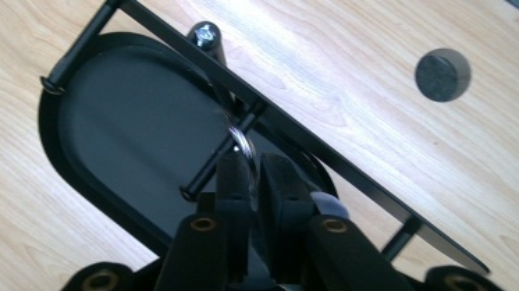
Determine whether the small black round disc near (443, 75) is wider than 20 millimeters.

yes

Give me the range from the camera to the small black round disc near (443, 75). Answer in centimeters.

27.9 centimeters

